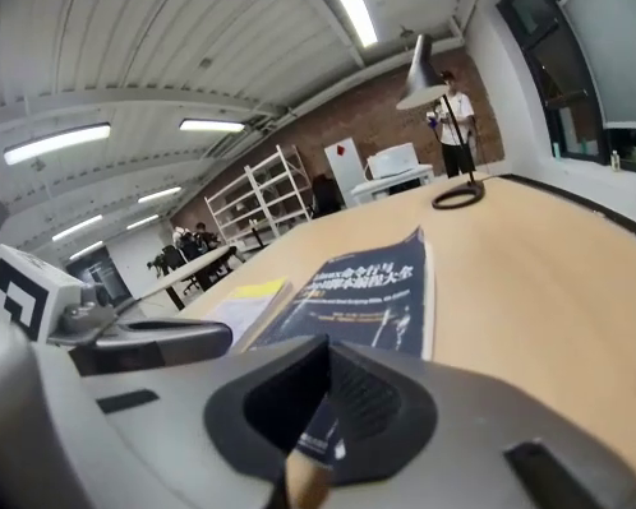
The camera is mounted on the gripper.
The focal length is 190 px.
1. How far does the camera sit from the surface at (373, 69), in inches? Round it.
Maybe 91 inches.
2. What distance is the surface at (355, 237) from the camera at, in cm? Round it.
Looks like 52 centimetres.
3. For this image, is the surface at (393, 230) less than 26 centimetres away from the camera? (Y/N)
N
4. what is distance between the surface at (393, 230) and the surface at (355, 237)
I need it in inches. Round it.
Somewhere around 4 inches.
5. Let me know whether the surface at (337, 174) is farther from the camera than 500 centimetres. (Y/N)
N
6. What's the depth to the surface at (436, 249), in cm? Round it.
Depth: 30 centimetres.
